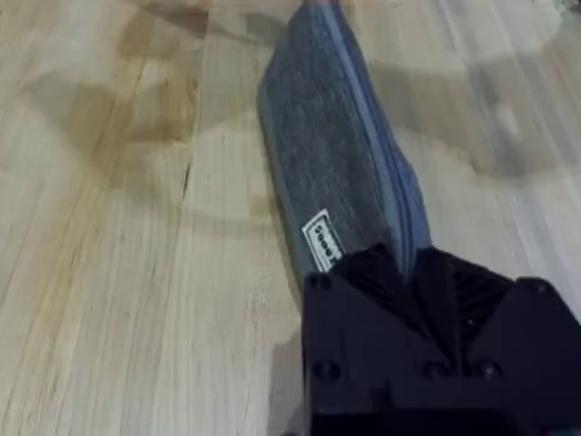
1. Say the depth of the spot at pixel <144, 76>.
about 36 cm
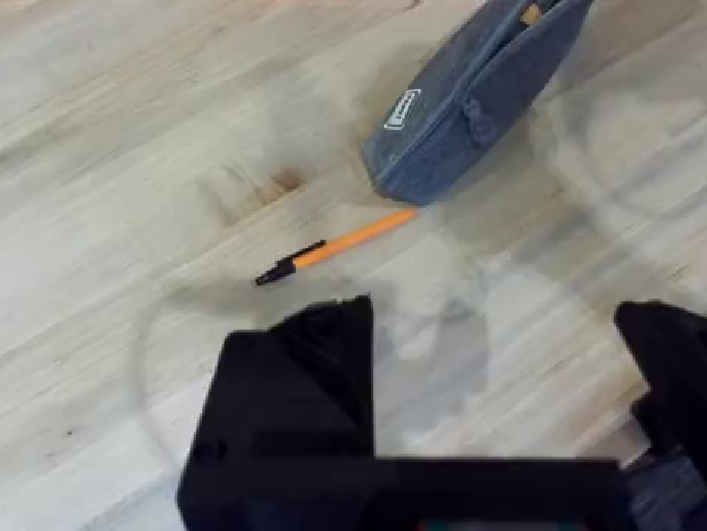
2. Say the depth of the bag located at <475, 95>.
about 38 cm
